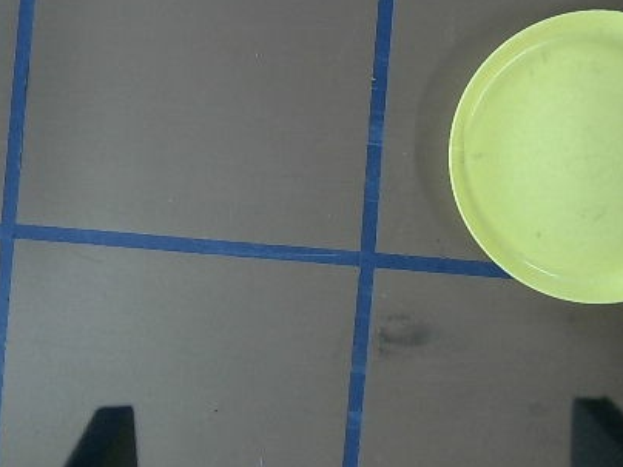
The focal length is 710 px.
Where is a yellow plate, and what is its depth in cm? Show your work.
Pixel: (597, 156)
Edges: (598, 10), (598, 302)
Span in the image = 302 − 10 = 292 px
Real span ≈ 18.6 cm
Depth = focal length × real span ÷ span in the image = 710 × 18.6 ÷ 292 = 45.2 cm
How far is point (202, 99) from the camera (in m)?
0.477
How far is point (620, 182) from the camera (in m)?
0.462
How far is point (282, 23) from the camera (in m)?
0.475
